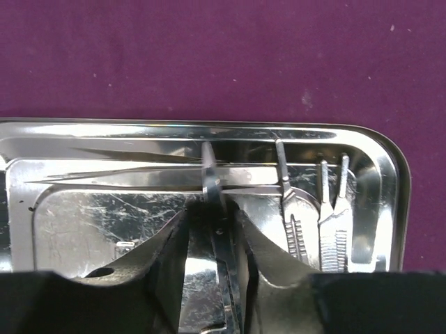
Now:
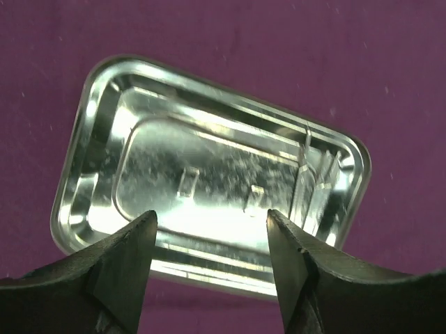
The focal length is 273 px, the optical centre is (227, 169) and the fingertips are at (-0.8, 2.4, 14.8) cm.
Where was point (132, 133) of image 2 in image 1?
[35, 213]
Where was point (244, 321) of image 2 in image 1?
out of view
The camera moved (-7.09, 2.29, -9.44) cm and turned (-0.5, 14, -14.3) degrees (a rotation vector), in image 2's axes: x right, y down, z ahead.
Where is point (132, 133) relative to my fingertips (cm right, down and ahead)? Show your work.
Same point in image 1: (35, 213)
Lens distortion: small
Without the rotation = (35, 213) rotated by (0.5, -14, 14.3) degrees = (-94, 151)
Disparity in x = -94 - 132 = -226 px
Pixels from centre = -94 - 227 = -321 px
Depth = (focal length · move right - pixels from centre · move ahead) / disparity = (273 · (-7.09) - (-321) · (-9.44)) / (-226) = (-1935.57 - 3030.24) / (-226) = -4965.81 / (-226) = 22.0 cm
Right of the camera = (x - centre x) · depth / focal length = (132 - 227) · 22.0 / 273 = -7.7 cm
Down from the camera = (y - centre y) · depth / focal length = (133 - 169) · 22.0 / 273 = -2.9 cm
From the fingertips = (right, down, depth) - fingertips = (-7.7, -2.9, 22.0) - (-0.8, 2.4, 14.8) = (-6.9, -5.3, 7.2) cm
Is that point where the fingertips would close? no
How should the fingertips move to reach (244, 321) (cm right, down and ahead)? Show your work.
Same point in image 1: out of view, so can't triangulate
Estimated depth ≈ 26.4 cm
Right of the camera ≈ 1.7 cm
Down from the camera ≈ 14.9 cm
From the fingertips = (right, down, depth) - fingertips = (1.7, 14.9, 26.4) - (-0.8, 2.4, 14.8) = (2.5, 12.5, 11.6) cm
Is that point where the fingertips would close? no
